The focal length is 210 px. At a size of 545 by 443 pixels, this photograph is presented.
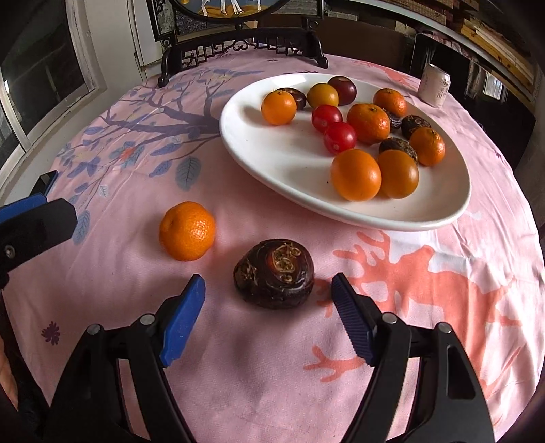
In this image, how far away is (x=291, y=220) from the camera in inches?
5.77

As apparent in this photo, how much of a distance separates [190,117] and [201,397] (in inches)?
11.48

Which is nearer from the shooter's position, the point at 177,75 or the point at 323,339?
the point at 323,339

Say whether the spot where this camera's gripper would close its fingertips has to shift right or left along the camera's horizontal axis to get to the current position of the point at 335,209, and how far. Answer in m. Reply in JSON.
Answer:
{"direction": "right", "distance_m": 0.033}

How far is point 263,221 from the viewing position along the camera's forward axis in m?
0.147

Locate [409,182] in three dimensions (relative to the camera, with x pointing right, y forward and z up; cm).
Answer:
(10.0, 12.3, 2.9)

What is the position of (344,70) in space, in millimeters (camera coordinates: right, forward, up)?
(171, 362, 348)

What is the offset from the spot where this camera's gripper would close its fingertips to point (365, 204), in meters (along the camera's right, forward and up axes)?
(0.070, 0.014, 0.050)

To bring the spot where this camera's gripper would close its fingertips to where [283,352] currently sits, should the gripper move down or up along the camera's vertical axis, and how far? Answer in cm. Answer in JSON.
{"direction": "down", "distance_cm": 3.5}

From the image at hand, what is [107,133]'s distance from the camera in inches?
10.24

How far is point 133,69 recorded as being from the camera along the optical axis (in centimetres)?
86.3

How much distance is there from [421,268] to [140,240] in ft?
0.697

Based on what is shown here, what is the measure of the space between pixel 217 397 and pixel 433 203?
0.207m

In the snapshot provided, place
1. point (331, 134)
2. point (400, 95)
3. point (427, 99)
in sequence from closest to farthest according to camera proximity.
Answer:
point (331, 134)
point (400, 95)
point (427, 99)

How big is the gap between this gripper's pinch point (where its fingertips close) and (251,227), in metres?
0.039

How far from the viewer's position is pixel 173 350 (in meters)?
0.065

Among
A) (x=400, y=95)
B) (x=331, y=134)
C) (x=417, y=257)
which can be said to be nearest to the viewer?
(x=417, y=257)

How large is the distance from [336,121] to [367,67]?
0.435 metres

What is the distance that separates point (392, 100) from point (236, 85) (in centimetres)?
23.7

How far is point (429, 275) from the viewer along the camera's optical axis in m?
0.116

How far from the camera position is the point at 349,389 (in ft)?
0.276

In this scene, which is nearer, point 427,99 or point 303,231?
point 303,231

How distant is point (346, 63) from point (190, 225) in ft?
1.866

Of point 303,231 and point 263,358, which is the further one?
point 303,231

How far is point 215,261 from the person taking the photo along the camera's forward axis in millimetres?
131

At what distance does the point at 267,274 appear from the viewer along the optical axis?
105 mm

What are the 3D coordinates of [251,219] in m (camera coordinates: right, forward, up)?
(-0.013, 0.148, 0.002)
